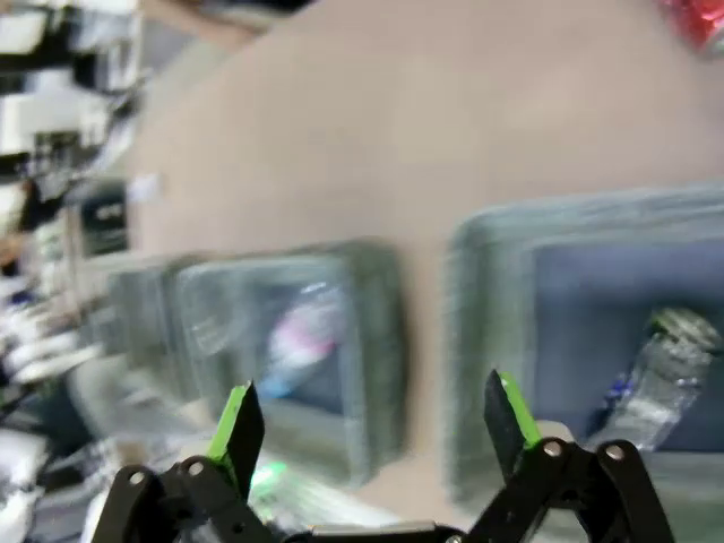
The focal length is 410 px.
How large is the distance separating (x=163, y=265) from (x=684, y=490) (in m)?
0.660

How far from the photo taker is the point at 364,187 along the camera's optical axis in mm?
392

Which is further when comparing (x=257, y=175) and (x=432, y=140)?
(x=257, y=175)

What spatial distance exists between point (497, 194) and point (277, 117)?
0.287 m

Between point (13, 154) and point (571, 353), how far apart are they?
5954mm

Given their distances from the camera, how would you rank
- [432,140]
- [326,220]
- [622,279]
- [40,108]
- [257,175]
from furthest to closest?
[40,108], [257,175], [326,220], [432,140], [622,279]

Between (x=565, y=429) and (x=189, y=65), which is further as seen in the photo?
(x=189, y=65)

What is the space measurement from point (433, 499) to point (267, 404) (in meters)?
0.261

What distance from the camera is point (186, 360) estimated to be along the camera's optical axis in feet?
1.882

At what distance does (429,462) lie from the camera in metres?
0.388

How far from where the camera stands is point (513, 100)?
0.933ft

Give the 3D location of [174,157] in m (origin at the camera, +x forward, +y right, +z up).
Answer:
(0.656, -0.325, 0.214)

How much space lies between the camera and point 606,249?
25.0 cm

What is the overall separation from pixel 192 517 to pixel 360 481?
28.7 centimetres

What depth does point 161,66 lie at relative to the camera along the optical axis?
214.1 centimetres

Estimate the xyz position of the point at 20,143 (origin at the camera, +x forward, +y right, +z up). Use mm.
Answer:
(3710, -4255, 1712)

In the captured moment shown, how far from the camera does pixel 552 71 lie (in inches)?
10.17

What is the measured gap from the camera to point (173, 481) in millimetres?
93

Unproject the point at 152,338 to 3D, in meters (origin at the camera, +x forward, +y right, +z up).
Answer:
(0.788, -0.436, -0.123)

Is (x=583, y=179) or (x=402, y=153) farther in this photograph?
(x=402, y=153)

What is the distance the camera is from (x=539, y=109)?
0.894ft

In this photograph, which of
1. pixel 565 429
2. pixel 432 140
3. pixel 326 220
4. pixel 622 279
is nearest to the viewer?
pixel 622 279

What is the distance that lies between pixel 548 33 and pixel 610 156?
0.106 metres
